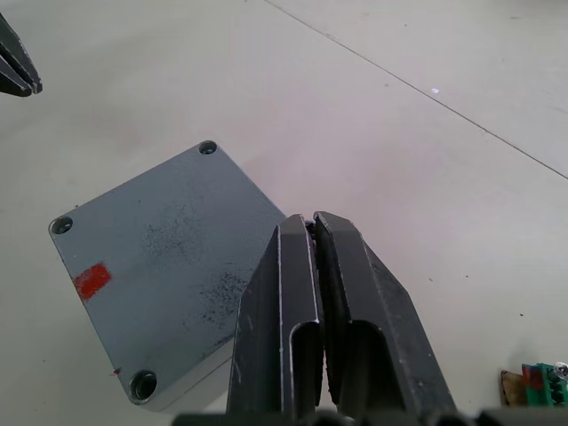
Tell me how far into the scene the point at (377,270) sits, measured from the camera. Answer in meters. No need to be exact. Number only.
0.07

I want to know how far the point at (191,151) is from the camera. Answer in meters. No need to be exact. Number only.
0.14

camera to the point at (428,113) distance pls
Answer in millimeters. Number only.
221

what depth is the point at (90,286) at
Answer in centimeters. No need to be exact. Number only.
11

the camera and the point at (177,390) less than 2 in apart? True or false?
false

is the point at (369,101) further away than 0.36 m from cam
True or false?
false

